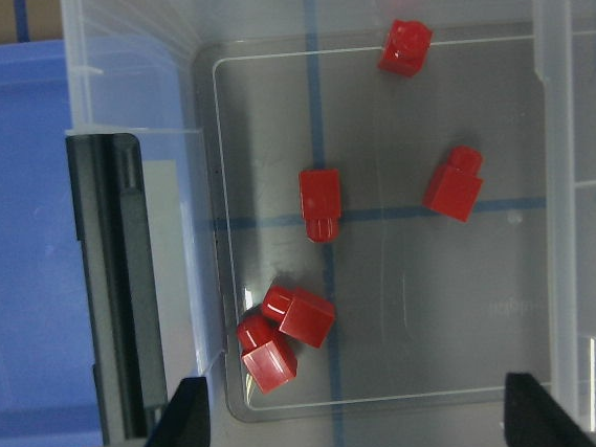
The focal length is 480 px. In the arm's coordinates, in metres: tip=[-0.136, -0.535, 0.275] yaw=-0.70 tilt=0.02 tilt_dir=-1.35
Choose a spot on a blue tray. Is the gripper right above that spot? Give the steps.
Blue tray: at (37, 400)
Spot straight below the gripper: (325, 241)
Error right in the image ≈ -0.260 m
Error up in the image ≈ -0.141 m
Image right, in the arm's axes = (cos(yaw), sin(yaw)) = (cos(-0.70), sin(-0.70)) = (0.765, -0.644)
Image up, in the arm's axes = (-sin(yaw), cos(yaw)) = (0.644, 0.765)
Move = error right * image right + error up * image up = -0.260 * (0.765, -0.644) + (-0.141) * (0.644, 0.765) = (-0.290, 0.060) m
Target = tip + move = (-0.136, -0.535) + (-0.290, 0.060) = (-0.426, -0.475) m
Length of the move = sqrt((-0.290)^2 + 0.060^2) = 0.296 m
Lined up (within 0.02 m)? 0.296 >= 0.02, so no
